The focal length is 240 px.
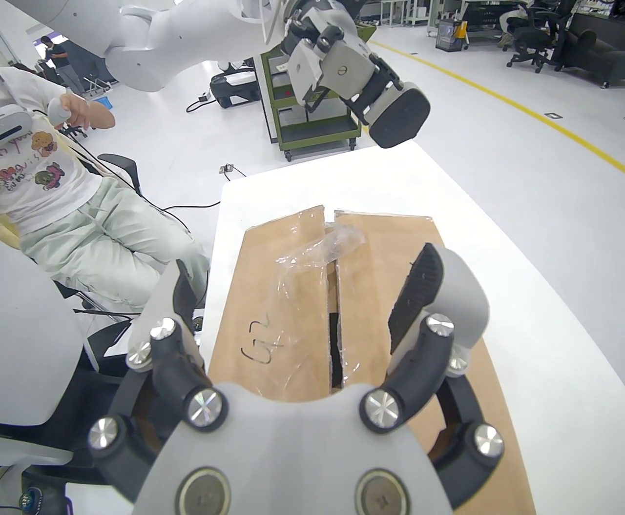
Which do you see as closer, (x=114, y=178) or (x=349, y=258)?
(x=349, y=258)

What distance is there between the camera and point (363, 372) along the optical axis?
0.572ft

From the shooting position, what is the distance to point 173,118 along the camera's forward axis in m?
3.02

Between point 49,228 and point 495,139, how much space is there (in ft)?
8.37

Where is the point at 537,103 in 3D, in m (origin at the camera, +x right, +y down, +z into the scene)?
(2.187, -1.381, 1.878)

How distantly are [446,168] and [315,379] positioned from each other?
1.79 metres

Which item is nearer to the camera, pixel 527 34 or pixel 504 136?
pixel 504 136

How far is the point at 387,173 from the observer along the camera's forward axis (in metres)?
0.59

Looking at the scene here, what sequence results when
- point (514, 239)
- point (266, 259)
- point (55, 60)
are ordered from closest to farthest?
point (266, 259), point (514, 239), point (55, 60)

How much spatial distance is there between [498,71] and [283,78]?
2745 millimetres

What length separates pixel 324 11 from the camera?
182mm

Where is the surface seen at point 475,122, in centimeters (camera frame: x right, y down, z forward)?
(146.5, -109.3, 181.3)

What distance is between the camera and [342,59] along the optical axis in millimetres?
188

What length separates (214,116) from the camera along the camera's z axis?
9.272 feet

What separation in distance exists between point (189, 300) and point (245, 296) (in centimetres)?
15.1

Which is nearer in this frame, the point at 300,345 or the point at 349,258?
the point at 300,345

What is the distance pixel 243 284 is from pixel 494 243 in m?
0.45

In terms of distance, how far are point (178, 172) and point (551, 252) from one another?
2.65 meters

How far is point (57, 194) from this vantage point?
2.179 ft

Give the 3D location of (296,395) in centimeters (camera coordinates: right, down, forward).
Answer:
(-0.3, 10.6, 17.2)

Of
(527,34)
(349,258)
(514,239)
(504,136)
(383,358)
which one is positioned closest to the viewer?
(383,358)

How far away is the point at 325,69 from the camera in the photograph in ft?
0.64

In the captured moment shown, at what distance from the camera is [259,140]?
2225 mm
